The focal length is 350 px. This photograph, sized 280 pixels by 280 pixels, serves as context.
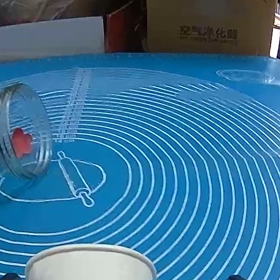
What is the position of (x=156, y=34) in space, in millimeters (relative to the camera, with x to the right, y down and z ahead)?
(31, -198, 635)

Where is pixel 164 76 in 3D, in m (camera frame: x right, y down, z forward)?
(0.035, -0.092, 0.498)

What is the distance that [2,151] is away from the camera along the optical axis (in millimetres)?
256

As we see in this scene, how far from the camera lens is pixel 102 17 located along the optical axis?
1.819 ft

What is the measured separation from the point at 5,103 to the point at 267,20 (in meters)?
0.516

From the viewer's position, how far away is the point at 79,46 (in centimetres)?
57.3

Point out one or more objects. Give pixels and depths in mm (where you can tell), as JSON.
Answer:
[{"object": "glass jar", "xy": [11, 137]}, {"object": "blue mat", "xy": [218, 193], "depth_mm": 280}]

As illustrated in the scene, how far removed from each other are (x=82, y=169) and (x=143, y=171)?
5.4 cm

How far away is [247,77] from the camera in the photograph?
50.1 centimetres

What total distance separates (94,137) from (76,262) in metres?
0.226

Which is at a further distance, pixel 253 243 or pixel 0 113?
pixel 0 113

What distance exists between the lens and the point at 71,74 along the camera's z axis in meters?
0.508

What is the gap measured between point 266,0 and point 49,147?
483mm

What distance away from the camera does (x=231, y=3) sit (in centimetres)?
58.6

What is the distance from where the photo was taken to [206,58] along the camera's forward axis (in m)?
0.563

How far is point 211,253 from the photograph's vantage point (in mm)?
227

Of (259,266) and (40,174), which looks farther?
(40,174)

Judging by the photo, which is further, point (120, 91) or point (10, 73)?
point (10, 73)
